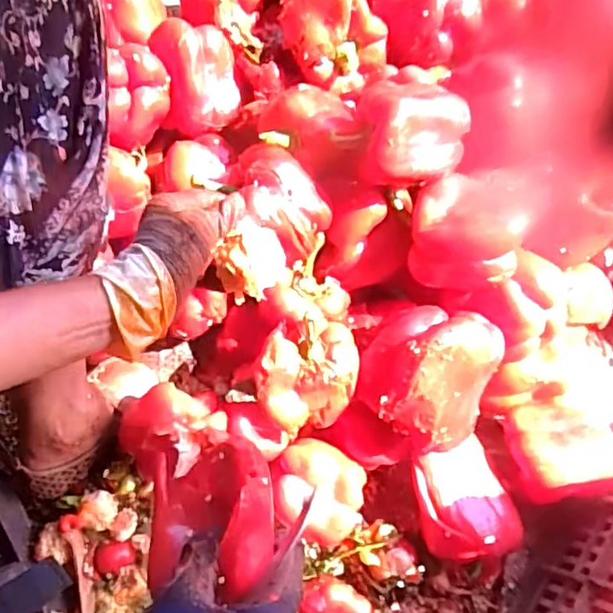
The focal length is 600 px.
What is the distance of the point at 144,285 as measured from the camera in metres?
0.374

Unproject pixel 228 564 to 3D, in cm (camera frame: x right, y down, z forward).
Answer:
(-4.6, 14.3, 31.5)

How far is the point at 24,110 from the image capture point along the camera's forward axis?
326 millimetres

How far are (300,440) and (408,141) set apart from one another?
28.9 centimetres

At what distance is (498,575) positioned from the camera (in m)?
0.618

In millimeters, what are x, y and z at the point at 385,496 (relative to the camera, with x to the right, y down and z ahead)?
(77, 209, 655)

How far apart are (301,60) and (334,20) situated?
45 millimetres

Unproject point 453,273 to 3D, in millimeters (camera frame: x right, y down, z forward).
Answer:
(120, -25, 553)

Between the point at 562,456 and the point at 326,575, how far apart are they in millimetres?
255

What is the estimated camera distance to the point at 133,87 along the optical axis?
58.9 cm

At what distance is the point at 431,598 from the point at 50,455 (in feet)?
1.333

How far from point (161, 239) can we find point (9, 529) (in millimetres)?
373

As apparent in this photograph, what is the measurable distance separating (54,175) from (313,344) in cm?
26.4

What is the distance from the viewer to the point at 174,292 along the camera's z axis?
0.386 meters

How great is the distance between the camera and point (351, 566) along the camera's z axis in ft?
1.982

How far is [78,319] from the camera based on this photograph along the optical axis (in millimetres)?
360

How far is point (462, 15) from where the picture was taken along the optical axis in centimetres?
65.8

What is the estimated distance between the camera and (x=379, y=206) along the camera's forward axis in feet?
1.881
